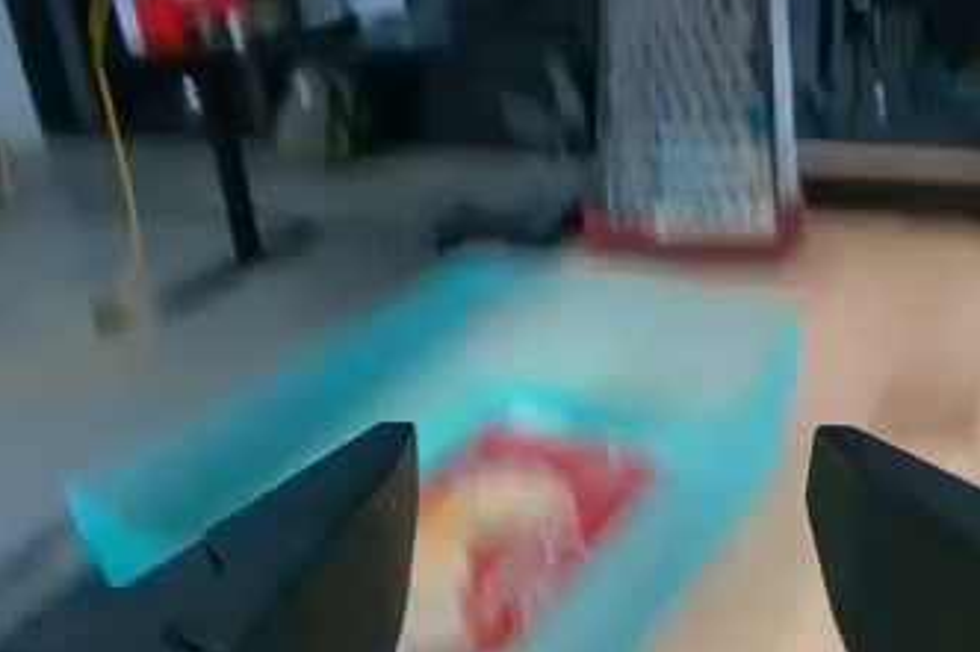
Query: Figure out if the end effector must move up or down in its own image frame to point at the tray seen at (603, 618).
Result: It has to go down to point at the tray seen at (603, 618).
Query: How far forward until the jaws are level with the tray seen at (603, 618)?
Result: 15.6 cm forward.
